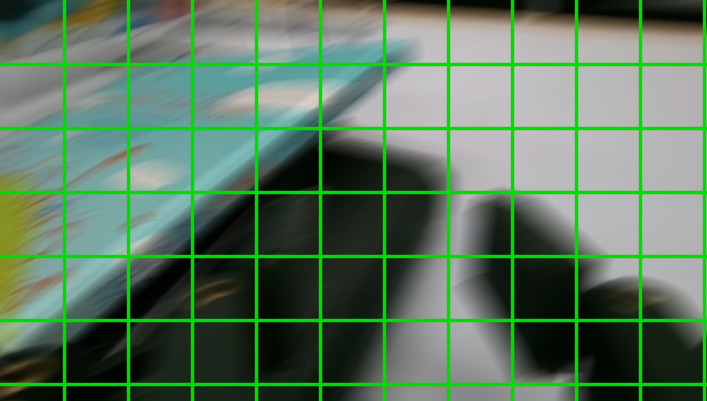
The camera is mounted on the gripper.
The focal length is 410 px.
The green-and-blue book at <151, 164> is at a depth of 16.2 centimeters.
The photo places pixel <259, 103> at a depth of 18.0 centimeters.
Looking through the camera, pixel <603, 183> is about 22.3 centimeters away.
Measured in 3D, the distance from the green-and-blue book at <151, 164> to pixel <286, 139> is 5.7 centimeters.
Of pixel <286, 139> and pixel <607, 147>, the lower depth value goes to pixel <286, 139>.
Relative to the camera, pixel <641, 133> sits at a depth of 25.1 centimeters.
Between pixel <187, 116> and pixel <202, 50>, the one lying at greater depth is pixel <202, 50>.
